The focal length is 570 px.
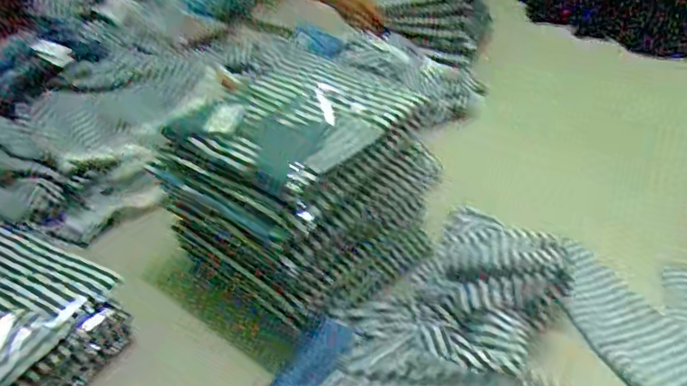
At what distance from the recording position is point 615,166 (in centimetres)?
122.5

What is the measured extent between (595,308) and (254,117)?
21.23 inches

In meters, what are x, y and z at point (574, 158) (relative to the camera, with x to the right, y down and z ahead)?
(0.508, -0.077, 1.260)

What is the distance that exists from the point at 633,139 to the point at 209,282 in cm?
91.9

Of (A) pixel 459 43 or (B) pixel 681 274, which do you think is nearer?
(B) pixel 681 274

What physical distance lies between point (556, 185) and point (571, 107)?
17.3cm

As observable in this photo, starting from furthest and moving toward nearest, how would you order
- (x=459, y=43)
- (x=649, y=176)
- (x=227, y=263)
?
(x=459, y=43), (x=649, y=176), (x=227, y=263)

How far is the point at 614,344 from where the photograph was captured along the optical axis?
29.47 inches

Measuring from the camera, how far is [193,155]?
807 millimetres

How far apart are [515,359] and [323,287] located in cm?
24.7

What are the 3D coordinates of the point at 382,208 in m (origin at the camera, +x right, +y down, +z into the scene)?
(0.053, 0.022, 0.781)

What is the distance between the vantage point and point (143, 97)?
1.225 m

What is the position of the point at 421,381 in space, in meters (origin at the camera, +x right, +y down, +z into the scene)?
(0.093, 0.225, 0.681)

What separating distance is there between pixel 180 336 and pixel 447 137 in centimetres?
73.4

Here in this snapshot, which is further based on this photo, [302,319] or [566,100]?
[566,100]

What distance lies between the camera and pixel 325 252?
71.1 cm

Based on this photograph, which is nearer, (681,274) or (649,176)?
(681,274)

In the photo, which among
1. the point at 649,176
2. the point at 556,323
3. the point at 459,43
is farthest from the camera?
the point at 459,43

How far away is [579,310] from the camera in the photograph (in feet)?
2.608

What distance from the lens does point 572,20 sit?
171.3cm

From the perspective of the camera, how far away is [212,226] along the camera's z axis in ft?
2.734

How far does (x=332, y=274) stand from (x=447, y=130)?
2.092 ft

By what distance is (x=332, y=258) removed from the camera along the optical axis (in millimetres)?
728
